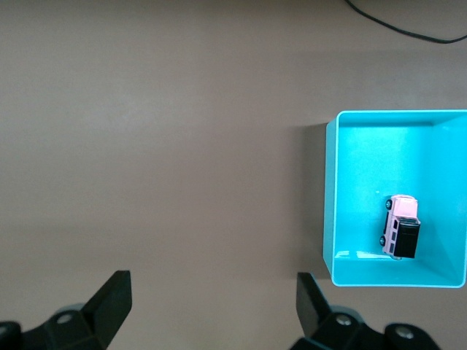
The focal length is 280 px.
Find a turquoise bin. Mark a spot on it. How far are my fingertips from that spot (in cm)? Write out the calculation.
Where the fingertips would meet: at (216, 278), depth ≈ 16.4 cm
Turquoise bin: at (384, 153), depth ≈ 59.5 cm
Ahead = object depth - fingertip depth = 59.5 - 16.4 = 43.1 cm
Right of the fingertips ≈ 32.8 cm
Down from the fingertips ≈ -10.8 cm
Total distance = √(ahead² + right² + down²) = √(43.1² + 32.8² + (-10.8)²) = 55.2 cm
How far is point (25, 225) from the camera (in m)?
0.647
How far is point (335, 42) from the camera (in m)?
0.577
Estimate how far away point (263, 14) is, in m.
0.578
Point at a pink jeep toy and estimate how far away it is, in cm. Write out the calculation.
Position in the image: (401, 230)
Opposite edges: (395, 259), (405, 195)
Size in pixels = √((405 - 395)² + (259 - 195)²) = 65 px
Real size ≈ 13.2 cm
Depth = focal length × real size / size in pixels = 280 × 13.2 / 65 = 56.9 cm
